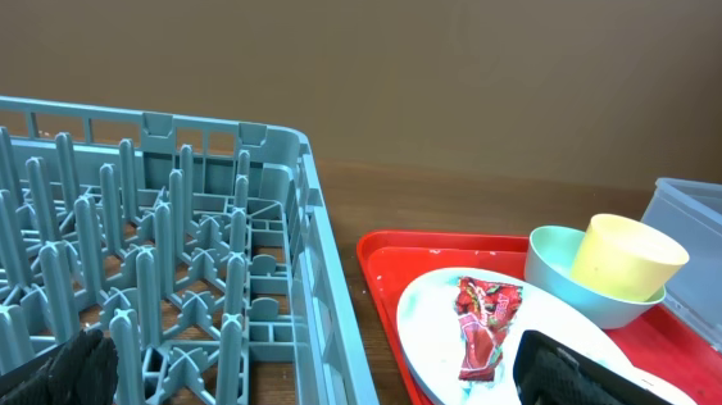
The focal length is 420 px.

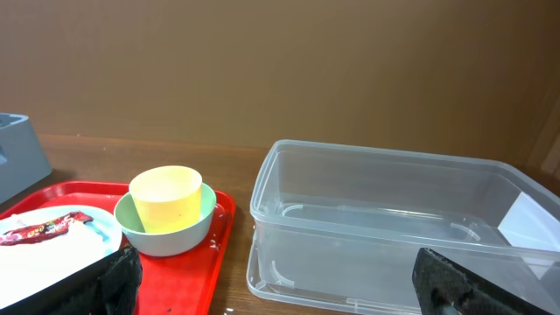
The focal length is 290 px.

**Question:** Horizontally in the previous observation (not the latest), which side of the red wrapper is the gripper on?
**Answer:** Left

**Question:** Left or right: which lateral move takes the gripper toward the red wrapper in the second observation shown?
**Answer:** Left

